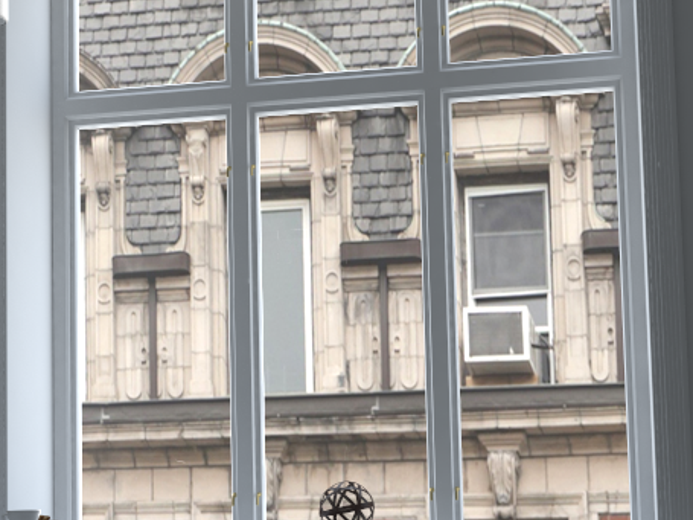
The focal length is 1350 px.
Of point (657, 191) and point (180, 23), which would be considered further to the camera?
point (180, 23)

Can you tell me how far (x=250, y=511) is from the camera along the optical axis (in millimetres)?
3803

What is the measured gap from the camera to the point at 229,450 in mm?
3885

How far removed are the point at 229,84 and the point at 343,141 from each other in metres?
0.38

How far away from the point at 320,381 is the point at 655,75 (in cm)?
125

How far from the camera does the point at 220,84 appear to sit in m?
4.05

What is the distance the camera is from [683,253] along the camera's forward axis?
133 inches

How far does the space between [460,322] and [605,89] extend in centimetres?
77

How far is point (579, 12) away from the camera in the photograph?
153 inches

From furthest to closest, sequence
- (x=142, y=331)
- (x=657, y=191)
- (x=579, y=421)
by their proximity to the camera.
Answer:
1. (x=142, y=331)
2. (x=579, y=421)
3. (x=657, y=191)

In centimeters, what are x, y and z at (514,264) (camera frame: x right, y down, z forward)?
(47, 1, 380)

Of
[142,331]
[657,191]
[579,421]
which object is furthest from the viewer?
[142,331]

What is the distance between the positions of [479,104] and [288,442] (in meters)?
1.11

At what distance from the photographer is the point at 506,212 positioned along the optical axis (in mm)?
3834

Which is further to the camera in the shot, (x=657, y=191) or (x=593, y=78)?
(x=593, y=78)

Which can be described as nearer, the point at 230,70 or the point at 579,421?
the point at 579,421

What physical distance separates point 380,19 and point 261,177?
575mm

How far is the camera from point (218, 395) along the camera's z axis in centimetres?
392

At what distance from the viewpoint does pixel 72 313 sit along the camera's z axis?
4030mm

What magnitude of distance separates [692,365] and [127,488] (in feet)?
5.48

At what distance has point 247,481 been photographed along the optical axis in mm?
3819

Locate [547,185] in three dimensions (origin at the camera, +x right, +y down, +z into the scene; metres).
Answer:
(0.57, -0.21, 3.82)

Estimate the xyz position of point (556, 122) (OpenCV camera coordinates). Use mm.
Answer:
(595, -386, 3847)
